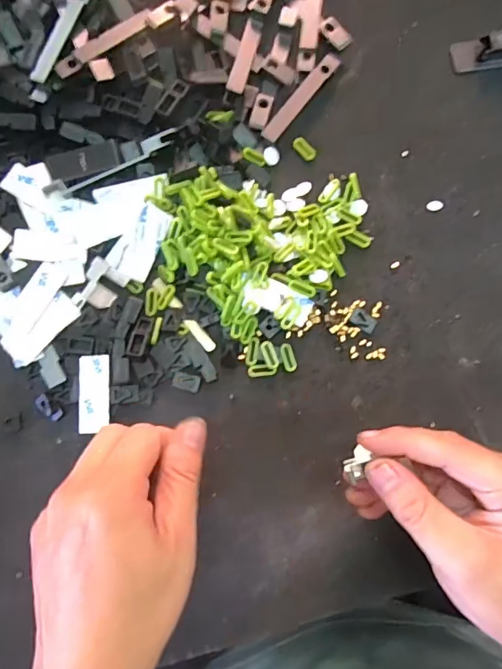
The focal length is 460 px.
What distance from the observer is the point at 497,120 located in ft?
1.133

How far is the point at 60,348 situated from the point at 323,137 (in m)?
0.244

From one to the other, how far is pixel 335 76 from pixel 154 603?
367 millimetres

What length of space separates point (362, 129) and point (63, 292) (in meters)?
0.250

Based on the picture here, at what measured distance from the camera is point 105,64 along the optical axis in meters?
0.320

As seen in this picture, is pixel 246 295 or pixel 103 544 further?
pixel 246 295

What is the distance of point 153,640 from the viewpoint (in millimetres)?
220

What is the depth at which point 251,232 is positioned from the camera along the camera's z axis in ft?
1.033

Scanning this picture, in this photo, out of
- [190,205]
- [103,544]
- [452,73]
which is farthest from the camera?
[452,73]

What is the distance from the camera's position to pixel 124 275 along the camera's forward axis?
1.062 feet

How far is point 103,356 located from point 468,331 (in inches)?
10.00

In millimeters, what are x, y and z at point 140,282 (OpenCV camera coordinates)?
(-78, -37, 327)

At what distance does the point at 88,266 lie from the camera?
12.67 inches

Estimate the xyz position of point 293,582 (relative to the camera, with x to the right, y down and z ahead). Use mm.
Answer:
(28, 162, 301)

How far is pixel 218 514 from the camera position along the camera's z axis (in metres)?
0.308

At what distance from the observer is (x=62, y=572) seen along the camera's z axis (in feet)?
0.719

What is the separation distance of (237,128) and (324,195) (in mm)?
80

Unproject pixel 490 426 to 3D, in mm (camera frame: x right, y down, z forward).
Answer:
(162, 62, 312)

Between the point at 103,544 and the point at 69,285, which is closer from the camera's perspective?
the point at 103,544

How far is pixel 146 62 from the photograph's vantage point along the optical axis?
33.8 centimetres

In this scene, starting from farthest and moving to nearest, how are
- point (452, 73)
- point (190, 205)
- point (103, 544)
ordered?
point (452, 73)
point (190, 205)
point (103, 544)

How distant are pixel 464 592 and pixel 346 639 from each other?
0.160 m
